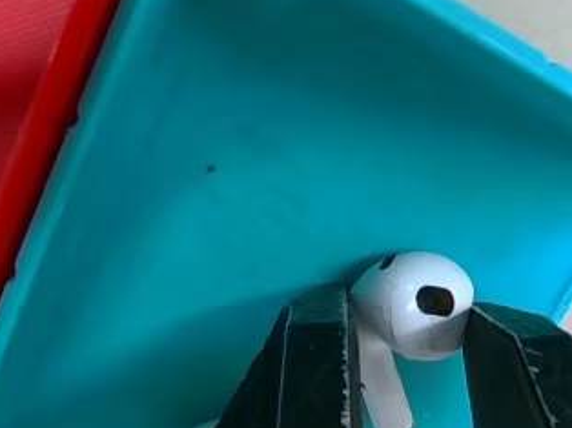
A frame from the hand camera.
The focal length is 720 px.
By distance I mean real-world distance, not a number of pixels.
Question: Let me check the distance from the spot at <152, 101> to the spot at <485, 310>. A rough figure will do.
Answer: 5 cm

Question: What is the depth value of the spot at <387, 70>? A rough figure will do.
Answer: 9 cm

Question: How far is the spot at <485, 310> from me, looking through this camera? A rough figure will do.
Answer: 9 cm

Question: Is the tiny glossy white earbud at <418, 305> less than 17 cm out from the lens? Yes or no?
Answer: yes

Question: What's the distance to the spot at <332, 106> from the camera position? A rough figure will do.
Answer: 9 cm

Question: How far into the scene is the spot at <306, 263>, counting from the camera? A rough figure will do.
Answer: 10 cm

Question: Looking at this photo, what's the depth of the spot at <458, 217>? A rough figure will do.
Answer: 10 cm

